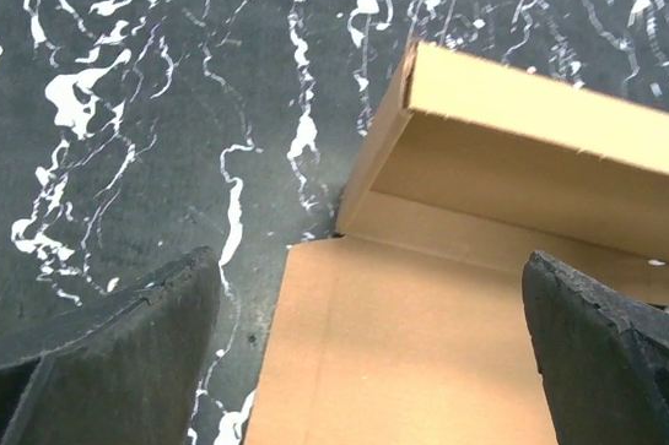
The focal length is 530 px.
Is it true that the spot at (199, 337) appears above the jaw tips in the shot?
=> No.
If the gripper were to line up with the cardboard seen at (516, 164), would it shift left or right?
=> Right.
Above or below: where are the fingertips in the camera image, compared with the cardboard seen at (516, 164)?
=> Below.
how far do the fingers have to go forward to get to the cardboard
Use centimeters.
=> About 7.2 centimeters.
